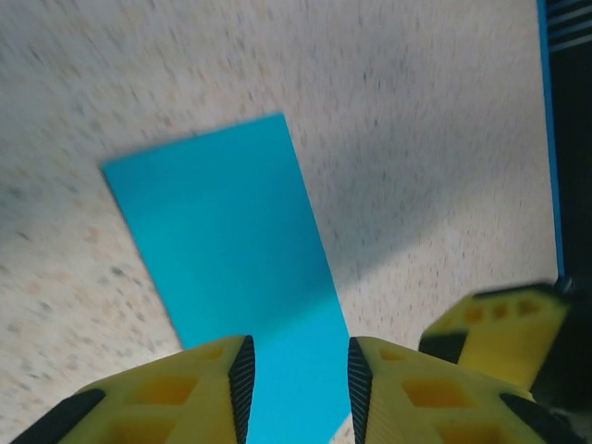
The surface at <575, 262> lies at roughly 589 mm from the camera.
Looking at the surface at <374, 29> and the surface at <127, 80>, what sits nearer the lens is the surface at <127, 80>.
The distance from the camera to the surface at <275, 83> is 196 mm.
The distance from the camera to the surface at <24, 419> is 126 mm.
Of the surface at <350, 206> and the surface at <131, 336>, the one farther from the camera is the surface at <350, 206>.
